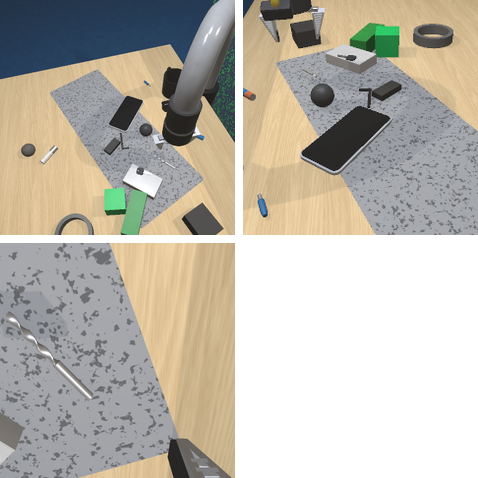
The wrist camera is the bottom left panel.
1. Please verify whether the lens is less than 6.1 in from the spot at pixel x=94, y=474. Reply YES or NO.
NO
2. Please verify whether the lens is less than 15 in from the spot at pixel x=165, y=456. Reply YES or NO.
YES
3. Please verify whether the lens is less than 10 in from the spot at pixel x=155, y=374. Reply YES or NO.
YES
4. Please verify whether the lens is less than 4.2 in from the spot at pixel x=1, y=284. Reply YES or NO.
NO
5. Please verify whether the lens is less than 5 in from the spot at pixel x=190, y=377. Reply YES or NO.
NO
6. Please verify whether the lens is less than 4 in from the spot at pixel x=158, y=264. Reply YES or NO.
NO
